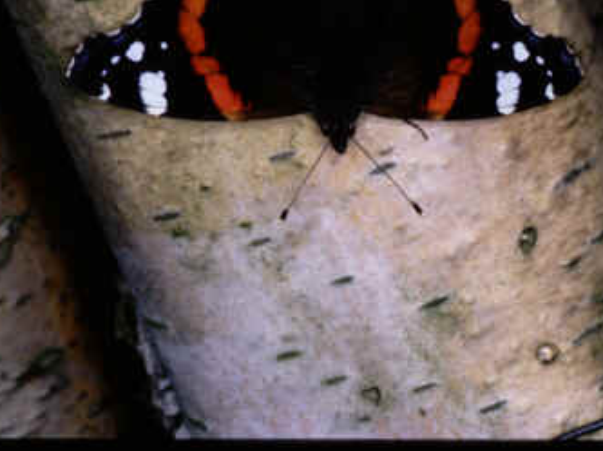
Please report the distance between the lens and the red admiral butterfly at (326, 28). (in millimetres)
171
